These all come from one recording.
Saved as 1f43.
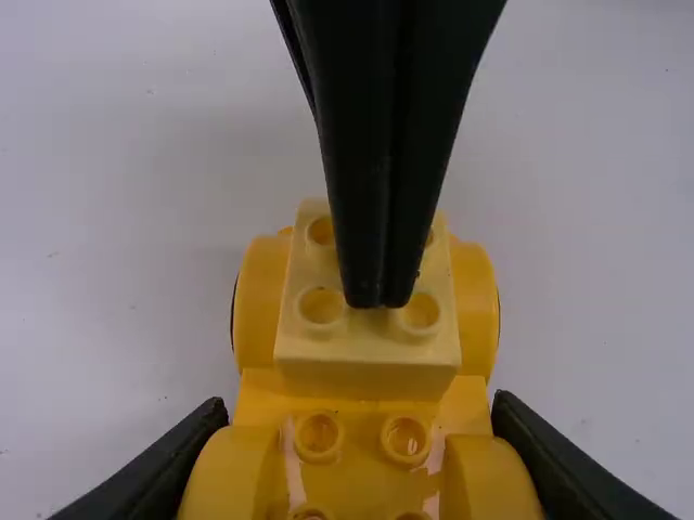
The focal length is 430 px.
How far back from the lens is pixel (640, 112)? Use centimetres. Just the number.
18.4
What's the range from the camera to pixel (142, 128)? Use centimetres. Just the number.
17.2
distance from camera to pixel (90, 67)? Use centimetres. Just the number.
19.9
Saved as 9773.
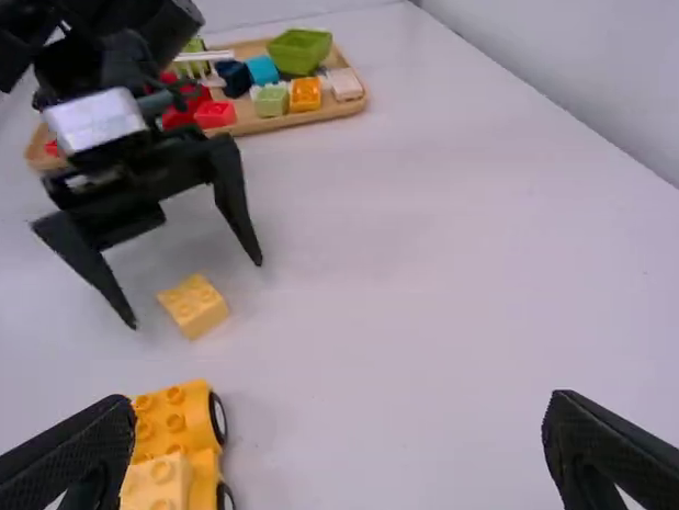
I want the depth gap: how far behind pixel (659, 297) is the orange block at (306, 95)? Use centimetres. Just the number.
20.2
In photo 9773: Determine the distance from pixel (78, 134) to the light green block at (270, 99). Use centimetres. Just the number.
29.7
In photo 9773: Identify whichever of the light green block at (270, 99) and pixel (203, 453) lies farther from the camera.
light green block at (270, 99)
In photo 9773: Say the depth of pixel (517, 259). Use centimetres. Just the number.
31.3
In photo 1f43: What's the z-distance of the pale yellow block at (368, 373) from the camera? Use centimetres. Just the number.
7.7
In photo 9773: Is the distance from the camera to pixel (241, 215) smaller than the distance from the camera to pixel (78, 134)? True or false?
False
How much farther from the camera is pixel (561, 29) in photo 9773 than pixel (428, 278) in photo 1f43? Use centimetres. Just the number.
39.9
